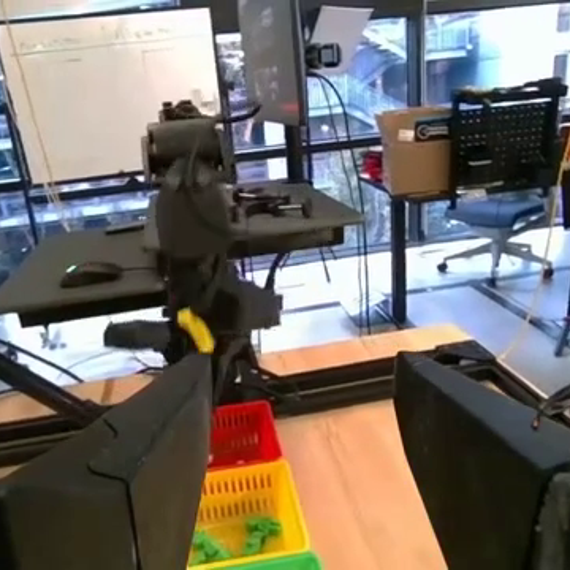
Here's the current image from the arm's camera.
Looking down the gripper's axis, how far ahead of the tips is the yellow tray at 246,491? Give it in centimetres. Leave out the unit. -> 30.1
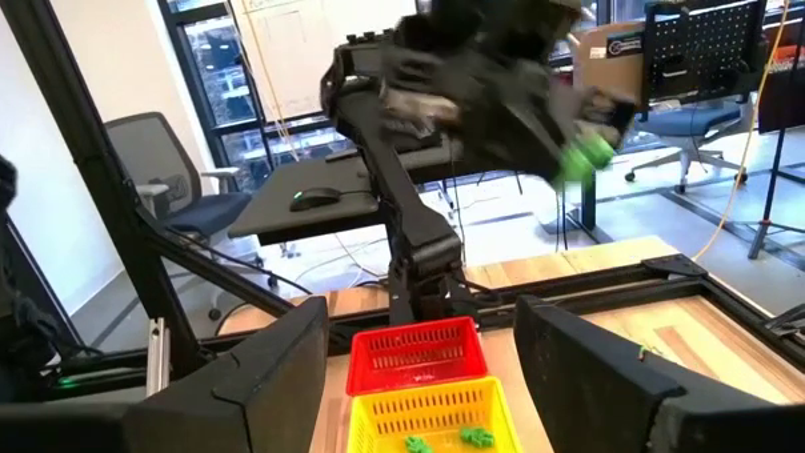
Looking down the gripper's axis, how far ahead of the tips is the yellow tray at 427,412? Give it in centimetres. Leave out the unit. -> 26.4
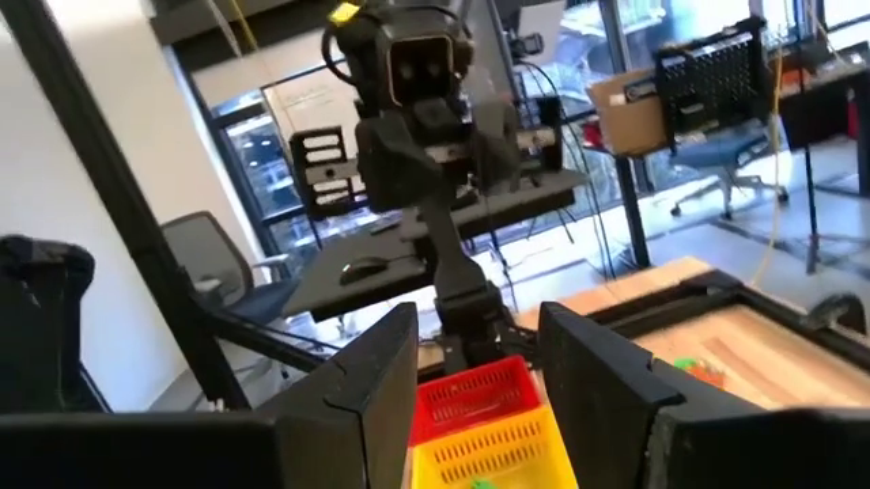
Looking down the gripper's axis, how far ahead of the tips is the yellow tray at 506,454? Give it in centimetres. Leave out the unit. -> 26.0
